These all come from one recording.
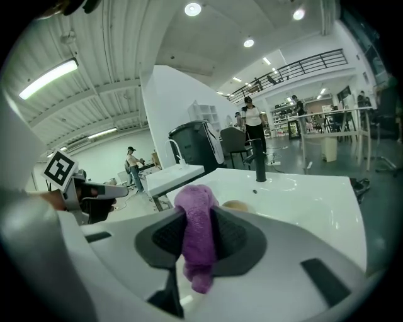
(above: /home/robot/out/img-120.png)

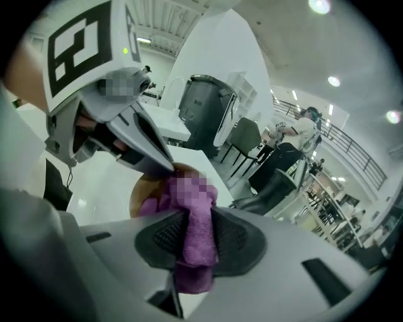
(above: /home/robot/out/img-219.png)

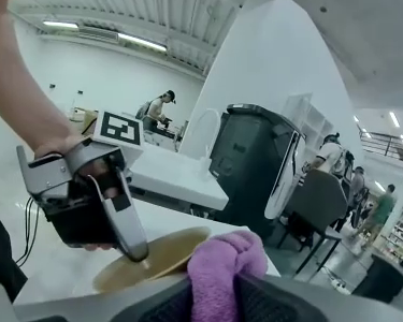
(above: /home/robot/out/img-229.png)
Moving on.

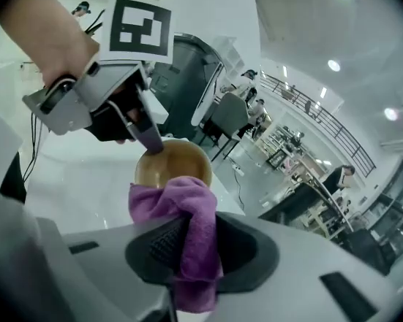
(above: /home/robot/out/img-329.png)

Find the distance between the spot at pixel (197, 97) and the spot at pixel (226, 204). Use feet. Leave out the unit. 3.4
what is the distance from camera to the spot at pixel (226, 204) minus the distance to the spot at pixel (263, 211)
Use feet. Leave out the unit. -3.2
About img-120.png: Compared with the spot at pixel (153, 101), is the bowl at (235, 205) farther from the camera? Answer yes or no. No.
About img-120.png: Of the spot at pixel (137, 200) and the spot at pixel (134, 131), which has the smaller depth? spot at pixel (137, 200)
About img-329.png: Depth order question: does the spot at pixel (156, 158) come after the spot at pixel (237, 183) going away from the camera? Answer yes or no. No.
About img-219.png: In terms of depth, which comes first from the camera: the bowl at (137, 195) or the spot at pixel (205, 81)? bowl at (137, 195)
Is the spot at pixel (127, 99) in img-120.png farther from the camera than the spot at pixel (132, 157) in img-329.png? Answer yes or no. Yes.
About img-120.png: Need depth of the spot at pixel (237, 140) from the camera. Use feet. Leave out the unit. 4.5
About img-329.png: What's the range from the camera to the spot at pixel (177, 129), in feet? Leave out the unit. 3.8
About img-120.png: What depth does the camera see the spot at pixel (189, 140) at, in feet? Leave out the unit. 4.3
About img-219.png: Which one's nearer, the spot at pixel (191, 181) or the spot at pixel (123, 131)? spot at pixel (123, 131)
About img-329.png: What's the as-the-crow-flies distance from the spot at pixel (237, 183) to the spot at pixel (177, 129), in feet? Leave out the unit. 3.3
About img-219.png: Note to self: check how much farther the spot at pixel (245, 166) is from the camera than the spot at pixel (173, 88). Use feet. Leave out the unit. 3.1
